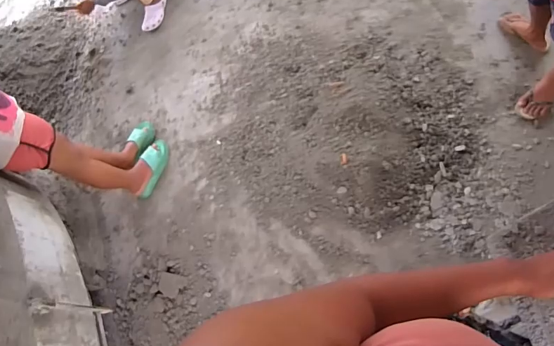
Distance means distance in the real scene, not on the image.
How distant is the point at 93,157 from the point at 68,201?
12.77 inches

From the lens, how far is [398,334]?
1.091ft

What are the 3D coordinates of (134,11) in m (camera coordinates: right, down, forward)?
(-0.816, -0.865, 2.183)

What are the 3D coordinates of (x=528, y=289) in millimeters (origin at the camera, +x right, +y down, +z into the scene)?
(302, 154, 455)

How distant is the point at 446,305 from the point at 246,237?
113.3 cm

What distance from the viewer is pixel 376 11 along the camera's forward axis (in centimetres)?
166.3

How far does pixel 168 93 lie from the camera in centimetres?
190.2

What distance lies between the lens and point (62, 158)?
4.159 feet

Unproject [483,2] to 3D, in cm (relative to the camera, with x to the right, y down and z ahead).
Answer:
(84.1, -69.4, 152.5)

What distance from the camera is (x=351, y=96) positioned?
1.51 metres

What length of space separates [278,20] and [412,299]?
5.235ft

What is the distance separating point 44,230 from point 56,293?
0.693 feet

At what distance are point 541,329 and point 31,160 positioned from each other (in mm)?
1300

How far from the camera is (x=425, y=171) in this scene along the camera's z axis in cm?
139.7

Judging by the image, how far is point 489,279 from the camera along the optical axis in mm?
453

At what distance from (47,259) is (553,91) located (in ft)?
5.53

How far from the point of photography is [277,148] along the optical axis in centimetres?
158.4

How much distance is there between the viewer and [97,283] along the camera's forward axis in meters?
1.61
